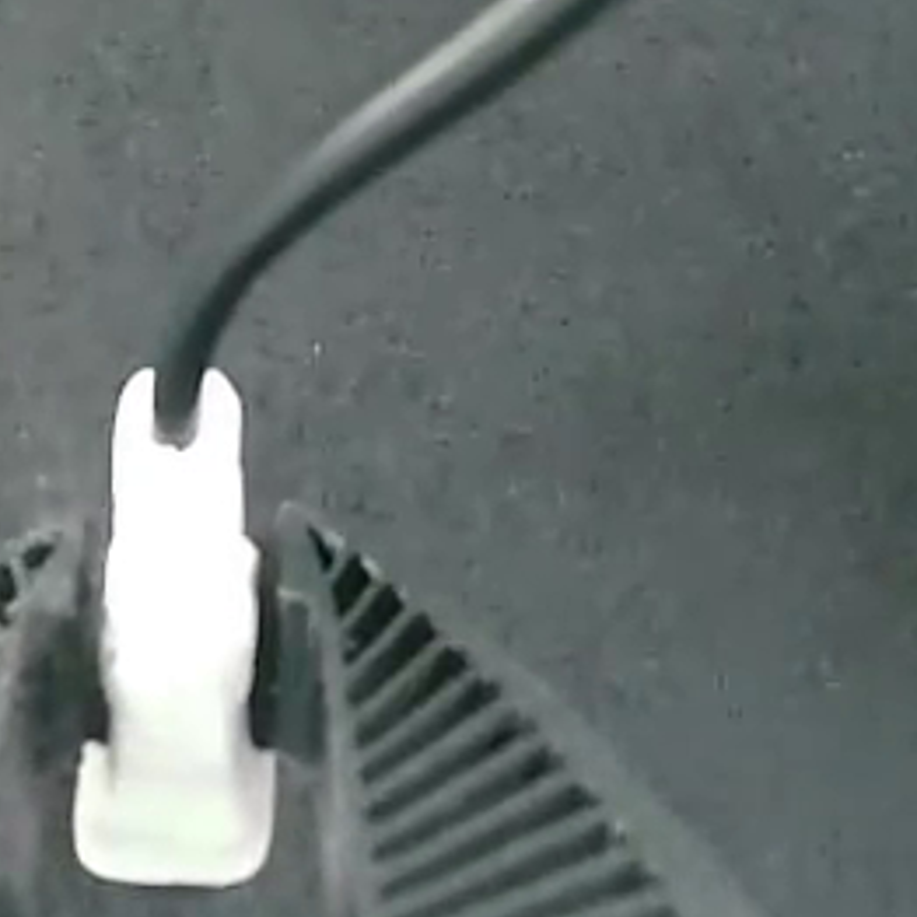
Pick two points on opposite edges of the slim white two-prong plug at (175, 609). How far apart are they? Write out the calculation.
Actual size ≈ 3.7 cm
Opposite edges: (175, 446), (175, 883)
Size in pixels = 883 - 446 = 437 px
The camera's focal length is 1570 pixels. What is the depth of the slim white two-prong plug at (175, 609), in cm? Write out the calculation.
Depth = focal length * actual size / size in pixels = 1570 * 3.7 / 437 = 13.3 cm
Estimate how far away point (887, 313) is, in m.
0.21
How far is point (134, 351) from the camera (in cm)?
23.4
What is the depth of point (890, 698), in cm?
19.8
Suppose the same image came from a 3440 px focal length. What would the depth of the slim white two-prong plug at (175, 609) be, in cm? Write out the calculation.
Depth = focal length * actual size / size in pixels = 3440 * 3.7 / 437 = 29.1 cm
